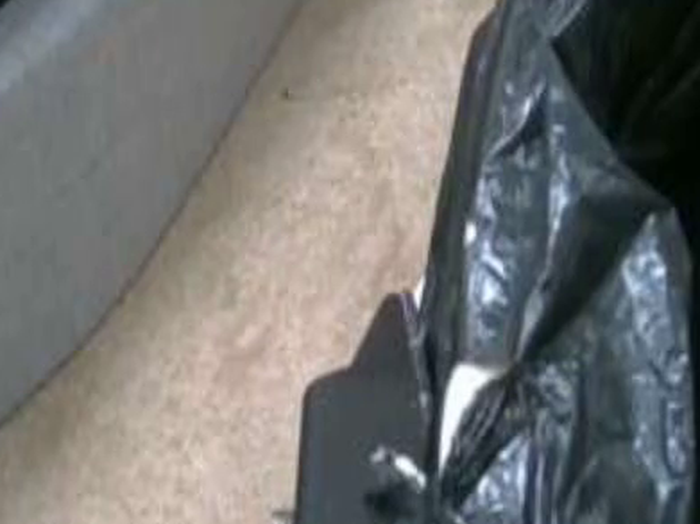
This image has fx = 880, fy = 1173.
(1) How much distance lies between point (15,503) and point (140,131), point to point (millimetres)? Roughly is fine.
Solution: 218
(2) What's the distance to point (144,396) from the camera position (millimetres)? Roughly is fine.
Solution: 604
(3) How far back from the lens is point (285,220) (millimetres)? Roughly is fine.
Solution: 706
